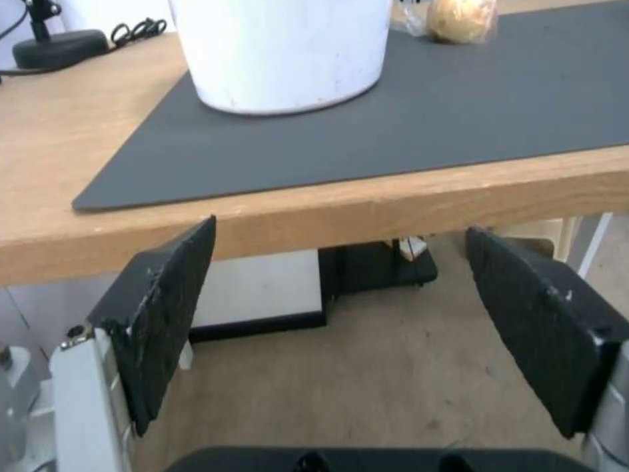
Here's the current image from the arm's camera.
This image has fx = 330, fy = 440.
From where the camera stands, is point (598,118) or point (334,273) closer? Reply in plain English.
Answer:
The nearer to the camera, of point (598,118) and point (334,273), is point (598,118).
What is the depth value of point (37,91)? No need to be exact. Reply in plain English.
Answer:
Point (37,91) appears at a camera distance of 17 inches.
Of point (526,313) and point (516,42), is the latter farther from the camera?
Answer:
Yes.
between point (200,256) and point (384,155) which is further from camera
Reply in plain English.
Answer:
Of point (200,256) and point (384,155), the more distant from the viewpoint is point (384,155).
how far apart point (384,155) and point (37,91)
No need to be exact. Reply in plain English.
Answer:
A string stretched from point (384,155) to point (37,91) would measure 20 inches.
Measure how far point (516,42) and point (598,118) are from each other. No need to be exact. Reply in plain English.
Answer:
Point (598,118) lies at a distance from point (516,42) of about 7 inches.
